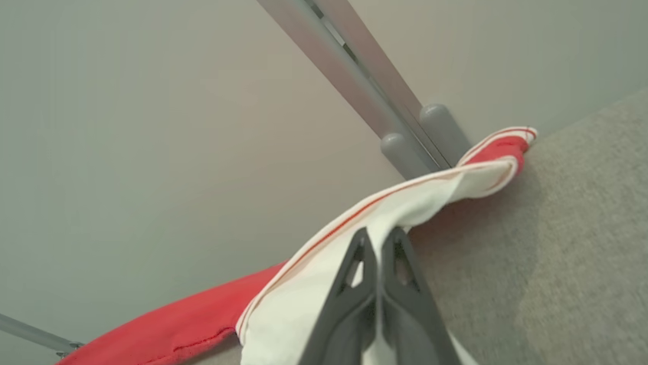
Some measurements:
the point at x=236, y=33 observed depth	46.9 centimeters
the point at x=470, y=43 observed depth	45.0 centimeters
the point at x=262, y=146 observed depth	57.0 centimeters
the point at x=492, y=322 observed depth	13.3 centimeters
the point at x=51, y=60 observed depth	51.3 centimeters
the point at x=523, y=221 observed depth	15.7 centimeters
